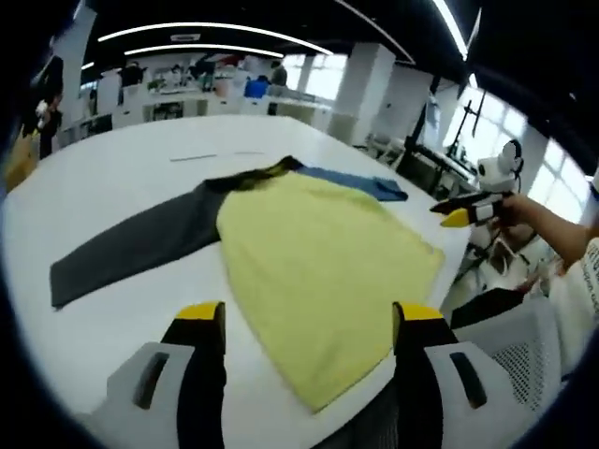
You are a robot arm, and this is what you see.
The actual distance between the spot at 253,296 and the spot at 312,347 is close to 0.084 m.
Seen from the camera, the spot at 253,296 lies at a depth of 0.203 m.
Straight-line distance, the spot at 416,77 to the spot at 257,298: 5.054 m.
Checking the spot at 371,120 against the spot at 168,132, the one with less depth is the spot at 168,132.
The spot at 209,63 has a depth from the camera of 3.690 m.
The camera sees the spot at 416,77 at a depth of 3.091 m.
